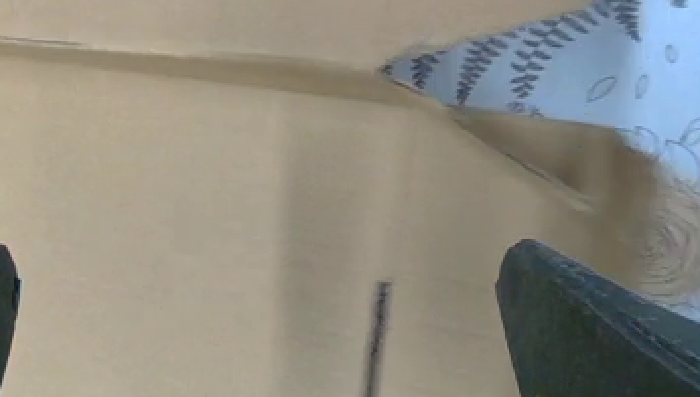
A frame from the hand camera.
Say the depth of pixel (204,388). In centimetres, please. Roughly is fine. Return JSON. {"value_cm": 32}
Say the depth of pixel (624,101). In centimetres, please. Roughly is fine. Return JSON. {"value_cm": 32}
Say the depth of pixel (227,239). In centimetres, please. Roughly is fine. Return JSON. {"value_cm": 31}
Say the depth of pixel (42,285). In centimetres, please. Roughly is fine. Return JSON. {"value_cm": 33}
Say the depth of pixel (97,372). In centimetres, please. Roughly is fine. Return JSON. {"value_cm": 33}
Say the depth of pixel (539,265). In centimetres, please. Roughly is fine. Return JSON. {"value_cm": 13}
